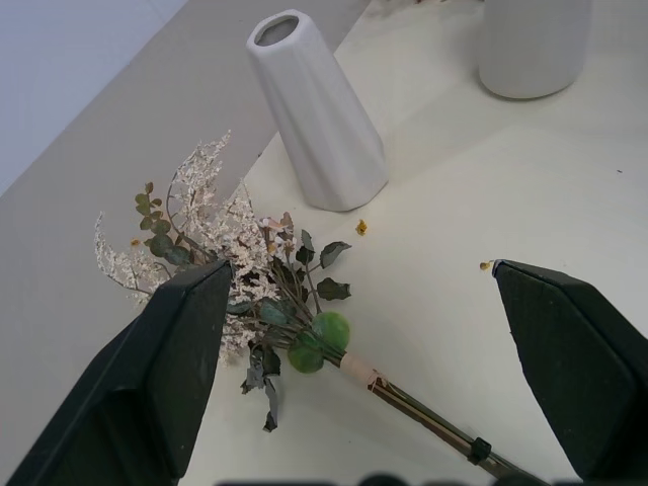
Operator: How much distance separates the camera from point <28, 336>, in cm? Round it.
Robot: About 40cm.
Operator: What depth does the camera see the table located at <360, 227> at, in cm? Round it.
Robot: Depth: 32cm.
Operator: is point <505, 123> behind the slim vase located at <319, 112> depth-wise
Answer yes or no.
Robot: Yes
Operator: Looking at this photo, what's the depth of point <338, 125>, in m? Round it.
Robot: 0.27m from the camera.
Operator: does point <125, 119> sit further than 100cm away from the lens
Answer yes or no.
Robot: No
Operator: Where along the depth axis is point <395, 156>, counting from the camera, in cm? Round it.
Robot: It's roughly 35cm from the lens.
